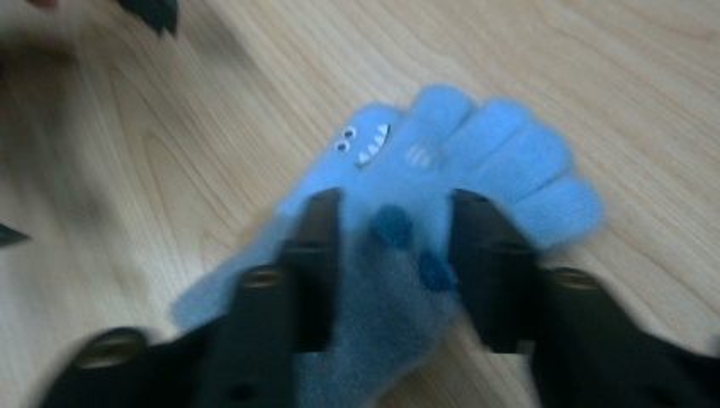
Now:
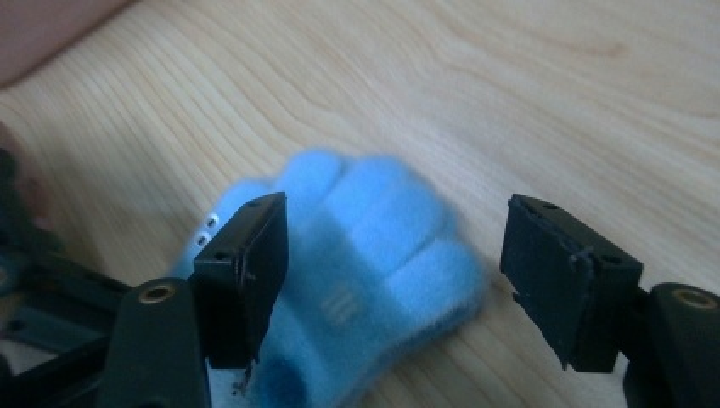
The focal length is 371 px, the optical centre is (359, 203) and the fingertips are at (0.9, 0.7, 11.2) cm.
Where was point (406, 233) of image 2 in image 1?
[539, 167]
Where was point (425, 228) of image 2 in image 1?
[555, 166]
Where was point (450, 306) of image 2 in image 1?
[577, 229]
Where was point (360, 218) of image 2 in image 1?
[497, 147]
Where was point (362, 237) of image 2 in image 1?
[498, 163]
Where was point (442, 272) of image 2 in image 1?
[572, 202]
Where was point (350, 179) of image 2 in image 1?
[484, 115]
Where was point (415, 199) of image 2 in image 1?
[547, 141]
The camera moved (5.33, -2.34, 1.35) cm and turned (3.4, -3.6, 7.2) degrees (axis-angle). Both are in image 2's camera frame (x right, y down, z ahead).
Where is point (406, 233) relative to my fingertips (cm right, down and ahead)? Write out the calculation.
In image 1: (539, 167)
Lens distortion: small
Corrected for the turn = (539, 167) rotated by (-3.4, 3.6, -7.2) degrees = (563, 164)
Disparity in x = 563 - 406 = 157 px
Pixels from centre = 563 - 359 = 204 px
Depth = (focal length * move right - pixels from centre * move ahead) / disparity = (371 * 5.33 - 204 * 1.35) / 157 = (1977.43 - 275.4) / 157 = 1702.03 / 157 = 10.8 cm
Right of the camera = (x - centre x) * depth / focal length = (406 - 359) * 10.8 / 371 = 1.4 cm
Down from the camera = (y - centre y) * depth / focal length = (233 - 203) * 10.8 / 371 = 0.9 cm
Offset = (right, down, depth) - fingertips = (1.4, 0.9, 10.8) - (0.9, 0.7, 11.2) = (0.5, 0.2, -0.4) cm
Between the fingers? yes
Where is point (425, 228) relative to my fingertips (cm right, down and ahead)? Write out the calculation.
In image 1: (555, 166)
Lens distortion: small
Corrected for the turn = (555, 166) rotated by (-3.4, 3.6, -7.2) degrees = (579, 161)
Disparity in x = 579 - 425 = 154 px
Pixels from centre = 579 - 359 = 220 px
Depth = (focal length * move right - pixels from centre * move ahead) / disparity = (371 * 5.33 - 220 * 1.35) / 154 = (1977.43 - 297) / 154 = 1680.43 / 154 = 10.9 cm
Right of the camera = (x - centre x) * depth / focal length = (425 - 359) * 10.9 / 371 = 1.9 cm
Down from the camera = (y - centre y) * depth / focal length = (228 - 203) * 10.9 / 371 = 0.7 cm
Offset = (right, down, depth) - fingertips = (1.9, 0.7, 10.9) - (0.9, 0.7, 11.2) = (1.0, 0.0, -0.3) cm
Between the fingers? yes
